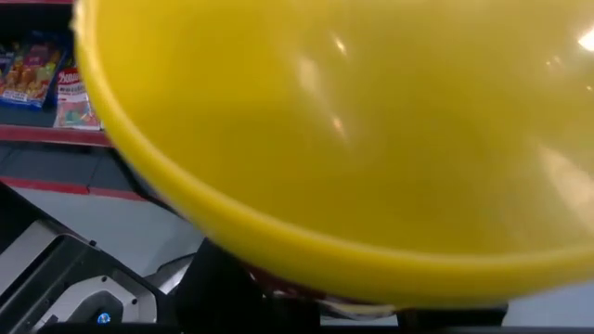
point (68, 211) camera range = 1188 millimetres
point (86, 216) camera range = 1172 millimetres
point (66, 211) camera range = 1189 millimetres
